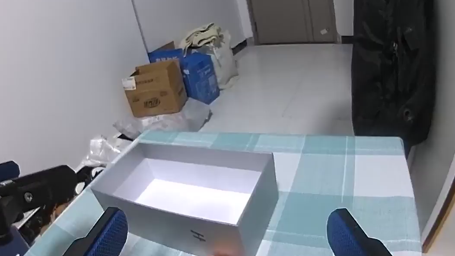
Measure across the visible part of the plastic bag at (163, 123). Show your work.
True size ≈ 45.7 cm
Opposite edges: (124, 135), (210, 109)
Size in pixels = √((210 - 124)² + (135 - 109)²) = 90 px
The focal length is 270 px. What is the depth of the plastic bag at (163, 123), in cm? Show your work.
Distance = focal length × true size / size in pixels = 270 × 45.7 / 90 = 137.1 cm
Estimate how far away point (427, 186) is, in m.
0.395
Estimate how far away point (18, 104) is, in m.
0.821
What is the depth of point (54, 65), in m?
0.947
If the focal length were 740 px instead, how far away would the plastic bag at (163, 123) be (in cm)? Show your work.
Distance = focal length × true size / size in pixels = 740 × 45.7 / 90 = 375.8 cm
